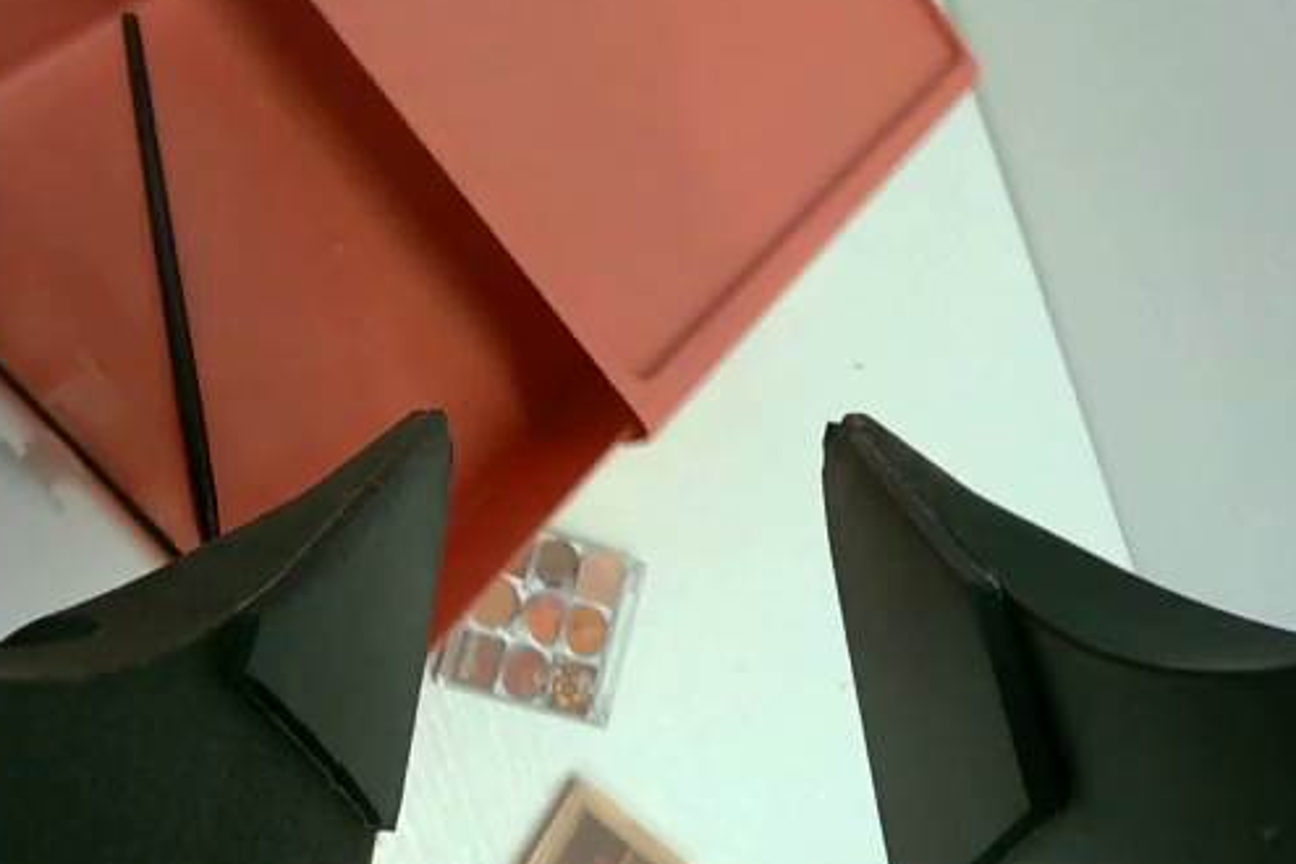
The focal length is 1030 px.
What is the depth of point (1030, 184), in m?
0.594
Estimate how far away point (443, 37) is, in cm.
26.7
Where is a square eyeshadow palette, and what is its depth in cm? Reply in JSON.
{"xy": [540, 642], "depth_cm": 39.6}
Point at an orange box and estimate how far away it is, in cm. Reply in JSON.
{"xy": [540, 32], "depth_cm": 28.3}
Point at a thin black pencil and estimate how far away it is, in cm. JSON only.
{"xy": [184, 378], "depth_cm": 28.0}
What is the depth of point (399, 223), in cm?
32.1
